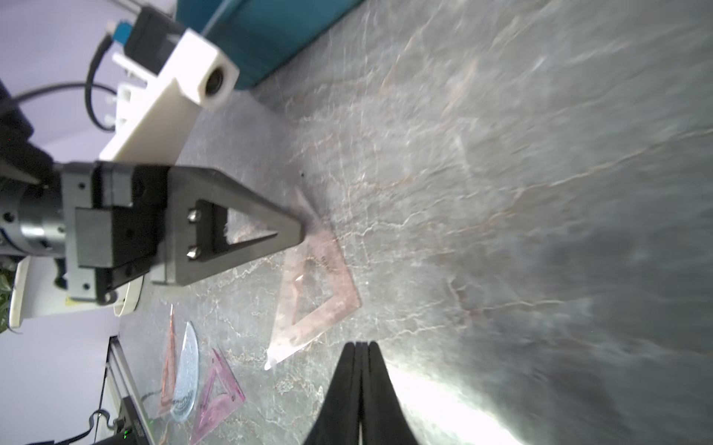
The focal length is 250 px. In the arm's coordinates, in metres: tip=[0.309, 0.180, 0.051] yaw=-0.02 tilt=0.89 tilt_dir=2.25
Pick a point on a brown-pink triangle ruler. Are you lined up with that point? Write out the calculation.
Brown-pink triangle ruler: at (316, 293)
Where the gripper would land if lowered vertically: (415, 332)
Offset right in the image ≈ -0.075 m
Offset up in the image ≈ 0.013 m
Image right, in the arm's axes = (cos(yaw), sin(yaw)) = (cos(-0.02), sin(-0.02)) = (1.000, -0.020)
Image up, in the arm's axes = (-sin(yaw), cos(yaw)) = (0.020, 1.000)
Move = offset right × image right + offset up × image up = -0.075 × (1.000, -0.020) + 0.013 × (0.020, 1.000) = (-0.075, 0.014) m
Goal = tip + move = (0.309, 0.180) + (-0.075, 0.014) = (0.234, 0.194) m
Length of the move = √((-0.075)² + 0.014²) = 0.076 m
Lined up (within 0.02 m)? 0.076 ≥ 0.02, so no
